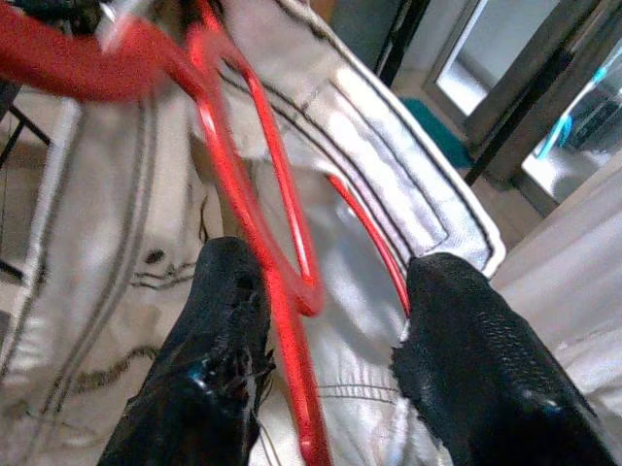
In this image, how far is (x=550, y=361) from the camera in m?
0.06

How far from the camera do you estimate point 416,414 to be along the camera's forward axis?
87 mm

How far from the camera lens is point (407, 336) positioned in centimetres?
9.4

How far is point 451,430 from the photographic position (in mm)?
72

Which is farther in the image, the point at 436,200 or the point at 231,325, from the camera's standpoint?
the point at 436,200

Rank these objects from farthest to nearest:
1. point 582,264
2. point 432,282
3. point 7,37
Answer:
point 582,264 → point 432,282 → point 7,37

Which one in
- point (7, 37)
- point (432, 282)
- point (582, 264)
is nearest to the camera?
point (7, 37)

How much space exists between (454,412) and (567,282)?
717 mm

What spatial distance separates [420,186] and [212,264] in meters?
0.07

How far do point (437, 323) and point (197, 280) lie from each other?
0.166 ft

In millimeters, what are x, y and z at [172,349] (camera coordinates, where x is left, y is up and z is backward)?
(22, -20, -63)

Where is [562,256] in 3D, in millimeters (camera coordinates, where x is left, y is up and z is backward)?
(-442, -49, -675)

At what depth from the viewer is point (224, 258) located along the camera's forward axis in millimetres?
80

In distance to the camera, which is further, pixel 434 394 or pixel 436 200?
pixel 436 200

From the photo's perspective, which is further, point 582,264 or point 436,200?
point 582,264

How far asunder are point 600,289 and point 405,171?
2.104ft

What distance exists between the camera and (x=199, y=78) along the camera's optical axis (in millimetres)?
78

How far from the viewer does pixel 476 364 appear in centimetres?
6.6

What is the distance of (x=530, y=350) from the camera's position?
0.06m

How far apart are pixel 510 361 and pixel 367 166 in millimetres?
76

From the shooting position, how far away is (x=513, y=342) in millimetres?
63

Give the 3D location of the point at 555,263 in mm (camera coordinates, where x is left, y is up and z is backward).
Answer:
(-435, -61, -683)

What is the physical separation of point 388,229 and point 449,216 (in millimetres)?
23
